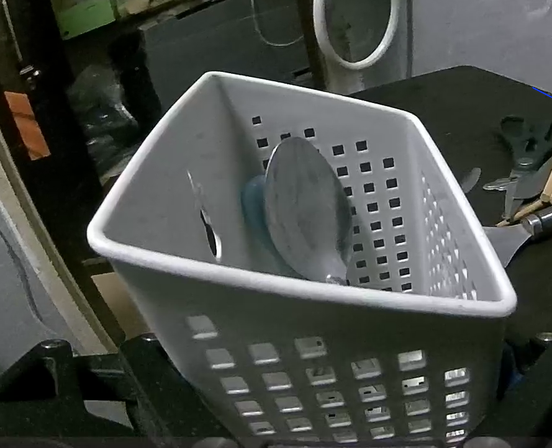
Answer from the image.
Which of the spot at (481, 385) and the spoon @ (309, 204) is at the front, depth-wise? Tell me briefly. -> The closer one is the spot at (481, 385).
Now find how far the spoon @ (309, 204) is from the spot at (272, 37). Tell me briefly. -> Close to 1.107 m.
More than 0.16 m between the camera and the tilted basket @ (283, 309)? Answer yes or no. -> no
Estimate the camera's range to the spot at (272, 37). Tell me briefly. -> It's about 1.182 m away.
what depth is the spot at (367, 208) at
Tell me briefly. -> Maybe 0.198 m.
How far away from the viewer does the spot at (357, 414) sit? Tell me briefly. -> Looks like 0.107 m.
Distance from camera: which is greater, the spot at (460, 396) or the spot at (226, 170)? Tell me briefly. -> I think the spot at (226, 170).
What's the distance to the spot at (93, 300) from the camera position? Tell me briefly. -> The depth is 1.112 m.
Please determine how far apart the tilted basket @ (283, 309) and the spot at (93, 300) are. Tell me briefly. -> That's roughly 1.138 m.
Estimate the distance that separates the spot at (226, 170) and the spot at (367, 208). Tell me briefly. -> ~0.062 m
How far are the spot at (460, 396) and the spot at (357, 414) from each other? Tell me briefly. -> It's about 0.025 m.
